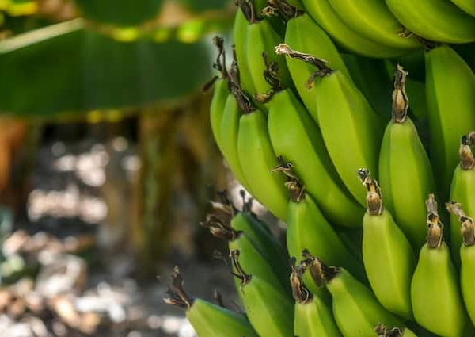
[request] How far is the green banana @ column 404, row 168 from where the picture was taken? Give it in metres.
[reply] 0.80
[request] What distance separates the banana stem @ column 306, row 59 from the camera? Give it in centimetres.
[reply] 81
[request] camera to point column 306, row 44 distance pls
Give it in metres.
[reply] 0.85
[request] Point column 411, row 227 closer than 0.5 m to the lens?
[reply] Nope
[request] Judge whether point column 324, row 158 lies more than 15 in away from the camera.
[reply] Yep
